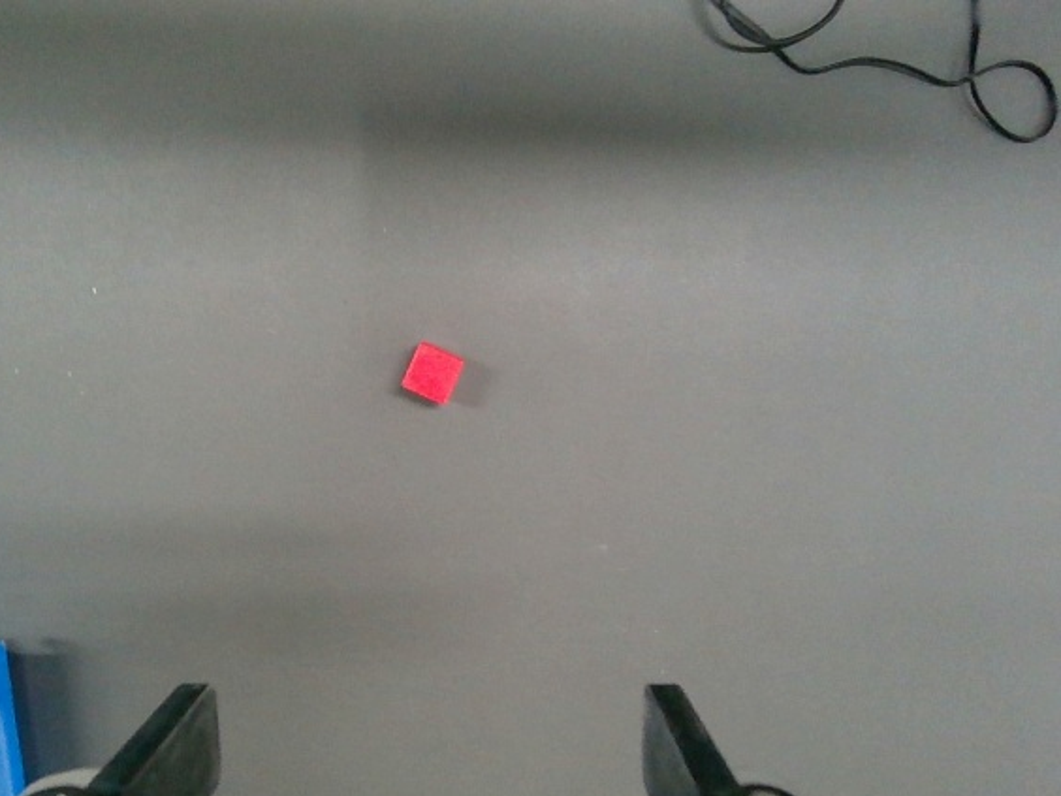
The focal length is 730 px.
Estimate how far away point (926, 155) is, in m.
0.545
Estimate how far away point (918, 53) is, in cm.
53.2
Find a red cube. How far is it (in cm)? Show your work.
Position in the image: (431, 377)
Endpoints: (423, 395), (443, 349)
Span in pixels = √((443 − 423)² + (395 − 349)²) = 50 px
Real span ≈ 3.9 cm
Distance = focal length × real span ÷ span in pixels = 730 × 3.9 ÷ 50 = 56.9 cm
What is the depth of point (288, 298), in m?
0.567
